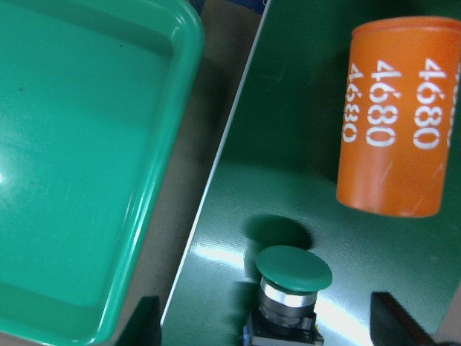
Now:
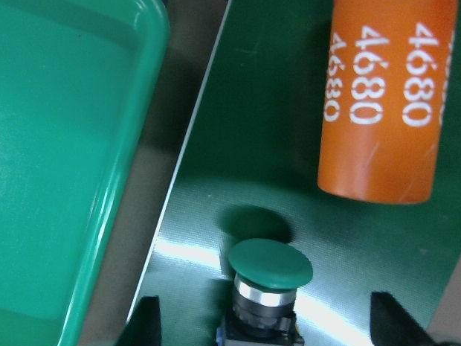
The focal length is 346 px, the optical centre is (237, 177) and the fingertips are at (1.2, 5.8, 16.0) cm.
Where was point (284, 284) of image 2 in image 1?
[306, 287]
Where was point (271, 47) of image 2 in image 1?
[295, 74]
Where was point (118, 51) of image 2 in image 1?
[156, 60]
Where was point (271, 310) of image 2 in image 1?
[294, 310]
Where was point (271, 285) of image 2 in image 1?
[294, 288]
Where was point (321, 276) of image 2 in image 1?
[339, 280]
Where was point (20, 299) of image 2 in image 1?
[61, 286]
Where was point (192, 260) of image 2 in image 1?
[222, 265]
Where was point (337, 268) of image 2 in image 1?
[354, 274]
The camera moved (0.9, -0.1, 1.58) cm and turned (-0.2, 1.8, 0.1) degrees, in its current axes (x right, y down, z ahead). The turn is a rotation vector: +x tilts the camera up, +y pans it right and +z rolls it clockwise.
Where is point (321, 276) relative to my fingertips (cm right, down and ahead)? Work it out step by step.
Match in image 1: (339, 280)
Lens distortion: small
Corrected for the turn = (339, 280) rotated by (0.2, -1.8, -0.1) degrees = (327, 278)
Shift in x = 327 − 321 = 6 px, too small to triangulate
Depth by eye ≈ 17.3 cm
Right of the camera = (x − centre x) × depth ÷ focal length = (321 − 237) × 17.3 ÷ 346 = 4.2 cm
Down from the camera = (y − centre y) × depth ÷ focal length = (276 − 177) × 17.3 ÷ 346 = 5.0 cm
From the fingertips = (right, down, depth) − fingertips = (4.2, 5.0, 17.3) − (1.2, 5.8, 16.0) = (3.0, -0.8, 1.3) cm
Is that point where the fingertips would close? maybe
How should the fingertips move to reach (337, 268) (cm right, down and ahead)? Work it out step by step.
Match in image 1: (354, 274)
Lens distortion: small
Corrected for the turn = (354, 274) rotated by (0.2, -1.8, -0.1) degrees = (342, 272)
Shift in x = 342 − 337 = 5 px, too small to triangulate
Depth by eye ≈ 17.2 cm
Right of the camera = (x − centre x) × depth ÷ focal length = (337 − 237) × 17.2 ÷ 346 = 5.0 cm
Down from the camera = (y − centre y) × depth ÷ focal length = (268 − 177) × 17.2 ÷ 346 = 4.5 cm
From the fingertips = (right, down, depth) − fingertips = (5.0, 4.5, 17.2) − (1.2, 5.8, 16.0) = (3.8, -1.3, 1.2) cm
Is that point where the fingertips would close? maybe
